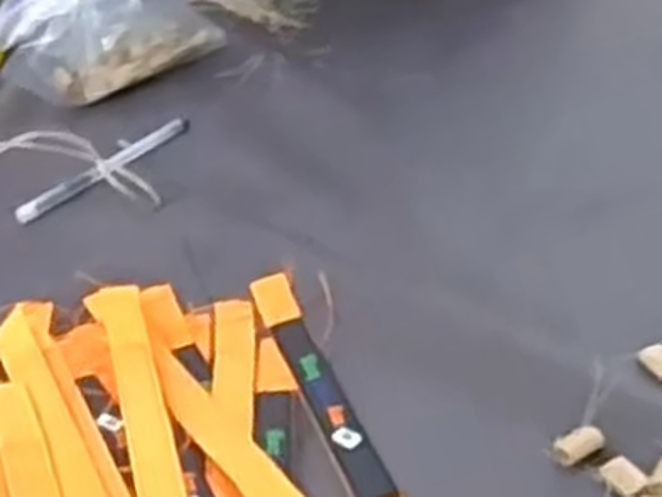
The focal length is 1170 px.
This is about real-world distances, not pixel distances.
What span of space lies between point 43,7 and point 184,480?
444mm

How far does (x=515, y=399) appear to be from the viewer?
53.9cm

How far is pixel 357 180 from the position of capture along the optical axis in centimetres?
69.7

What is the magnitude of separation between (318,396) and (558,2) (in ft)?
1.490

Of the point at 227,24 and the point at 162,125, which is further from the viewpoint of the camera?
the point at 227,24

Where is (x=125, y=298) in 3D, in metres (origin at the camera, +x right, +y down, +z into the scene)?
(-0.106, 0.025, 0.606)

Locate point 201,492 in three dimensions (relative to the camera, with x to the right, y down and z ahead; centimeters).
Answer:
(-5.4, 10.1, 49.4)

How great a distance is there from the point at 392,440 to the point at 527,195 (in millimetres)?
212

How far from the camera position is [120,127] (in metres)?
0.813

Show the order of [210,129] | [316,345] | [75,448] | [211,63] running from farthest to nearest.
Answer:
[211,63] > [210,129] > [316,345] > [75,448]

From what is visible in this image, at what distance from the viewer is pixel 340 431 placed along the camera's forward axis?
0.540 meters

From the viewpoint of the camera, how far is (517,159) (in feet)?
2.374

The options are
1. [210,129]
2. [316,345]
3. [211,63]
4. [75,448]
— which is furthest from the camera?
[211,63]

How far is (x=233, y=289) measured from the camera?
63.4 cm

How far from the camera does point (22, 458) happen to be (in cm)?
50.8

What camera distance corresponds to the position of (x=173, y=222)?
2.292ft

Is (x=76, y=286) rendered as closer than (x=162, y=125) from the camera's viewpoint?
Yes

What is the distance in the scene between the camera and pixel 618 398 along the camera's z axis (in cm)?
52.8

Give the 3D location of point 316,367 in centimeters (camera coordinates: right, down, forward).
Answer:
(-0.7, 5.8, 57.8)

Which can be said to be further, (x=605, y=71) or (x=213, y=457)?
(x=605, y=71)

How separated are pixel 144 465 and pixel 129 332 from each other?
0.104m

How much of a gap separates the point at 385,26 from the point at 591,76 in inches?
6.88

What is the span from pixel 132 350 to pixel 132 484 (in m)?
0.097
